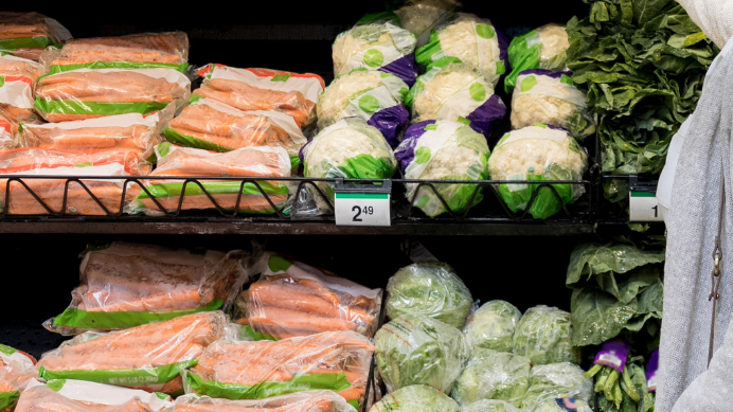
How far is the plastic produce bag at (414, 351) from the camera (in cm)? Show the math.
Endpoints: (375, 356), (465, 356)
Real size: about 20.2 cm
Size in the image = 465 - 375 = 90 px
Focal length: about 1140 px
Depth = focal length * real size / size in the image = 1140 * 20.2 / 90 = 255.9 cm
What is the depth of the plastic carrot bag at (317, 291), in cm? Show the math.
Endpoints: (249, 286), (375, 330)
Real size: about 32.3 cm
Size in the image = sqrt((375 - 249)^2 + (330 - 286)^2) = 133 px
Depth = focal length * real size / size in the image = 1140 * 32.3 / 133 = 276.9 cm
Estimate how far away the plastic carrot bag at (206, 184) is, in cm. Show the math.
Endpoints: (144, 184), (294, 185)
Real size: about 32.6 cm
Size in the image = sqrt((294 - 144)^2 + (185 - 184)^2) = 150 px
Depth = focal length * real size / size in the image = 1140 * 32.6 / 150 = 247.8 cm
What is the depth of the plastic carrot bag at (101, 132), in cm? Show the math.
Endpoints: (19, 137), (159, 132)
Real size: about 32.6 cm
Size in the image = sqrt((159 - 19)^2 + (137 - 132)^2) = 140 px
Depth = focal length * real size / size in the image = 1140 * 32.6 / 140 = 265.5 cm
